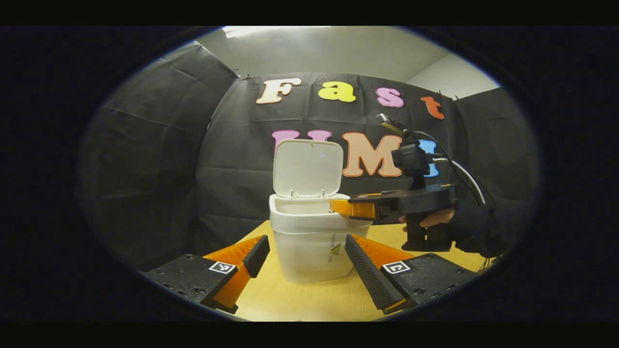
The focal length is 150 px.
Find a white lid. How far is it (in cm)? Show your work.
Pixel: (308, 161)
Edges: (273, 168), (342, 168)
Span in pixels = 342 − 273 = 69 px
Actual span ≈ 19.9 cm
Distance from the camera = focal length × actual span / span in pixels = 150 × 19.9 / 69 = 43.3 cm
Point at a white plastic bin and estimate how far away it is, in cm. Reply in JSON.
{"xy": [310, 230], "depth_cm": 23.6}
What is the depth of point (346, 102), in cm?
79.9
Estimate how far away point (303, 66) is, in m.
1.311
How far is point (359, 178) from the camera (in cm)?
75.6
